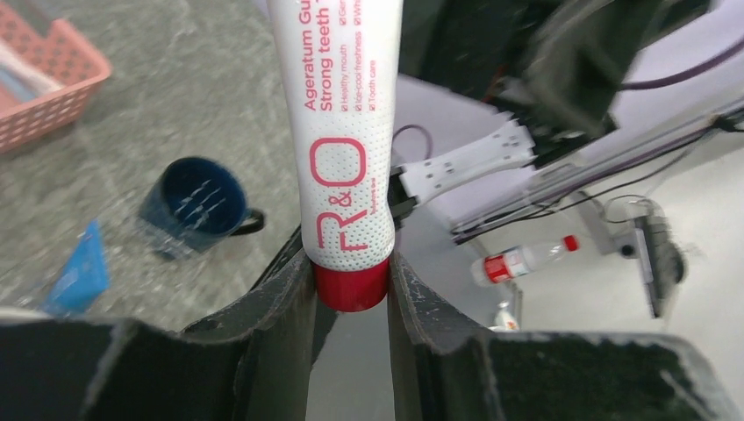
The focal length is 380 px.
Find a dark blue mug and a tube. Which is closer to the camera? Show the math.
Dark blue mug: pixel (195, 210), depth: about 43.3 cm
Tube: pixel (337, 35), depth: about 8.2 cm
Depths: 8.2 < 43.3
Answer: tube
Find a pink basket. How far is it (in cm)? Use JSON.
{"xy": [63, 54], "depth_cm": 36.7}
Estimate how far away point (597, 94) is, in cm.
15.3
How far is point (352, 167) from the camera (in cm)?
10.0
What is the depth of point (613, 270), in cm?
101.1
